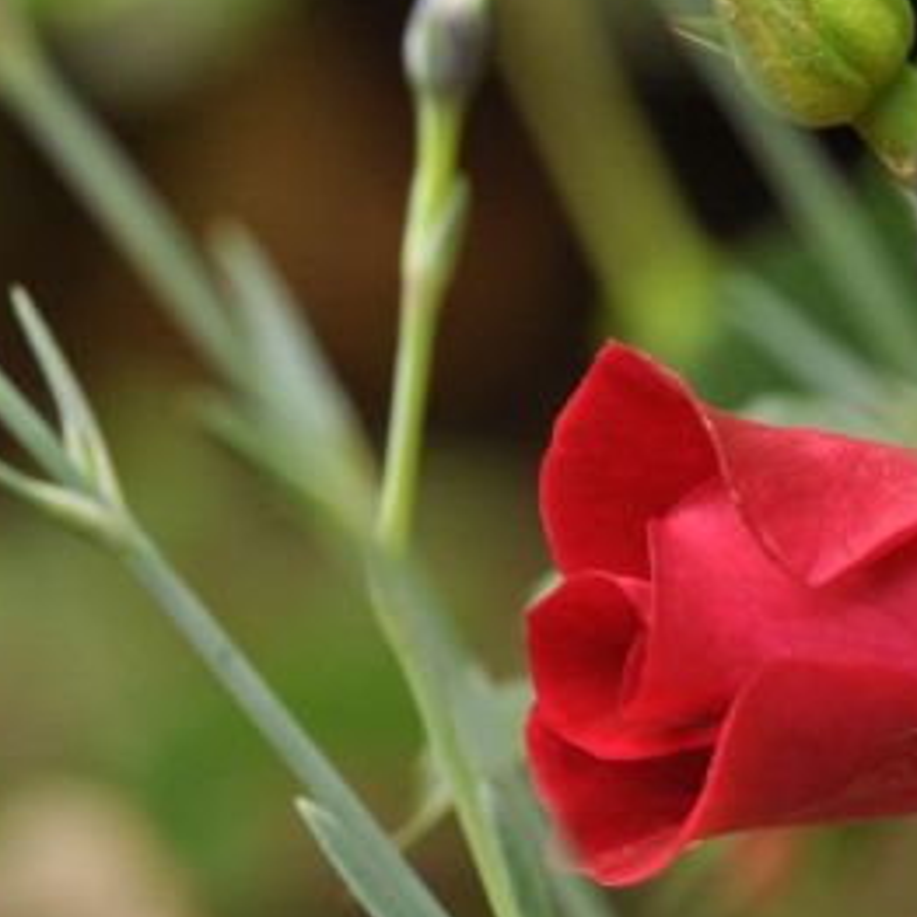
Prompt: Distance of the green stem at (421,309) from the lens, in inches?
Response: 13.5 in.

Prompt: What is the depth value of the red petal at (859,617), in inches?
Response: 12.9 in.

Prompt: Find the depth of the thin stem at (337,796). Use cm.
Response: 32.0 cm.

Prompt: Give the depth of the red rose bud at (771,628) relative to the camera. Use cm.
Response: 32.6 cm.

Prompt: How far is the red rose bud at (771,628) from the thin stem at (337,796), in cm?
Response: 2.8 cm.

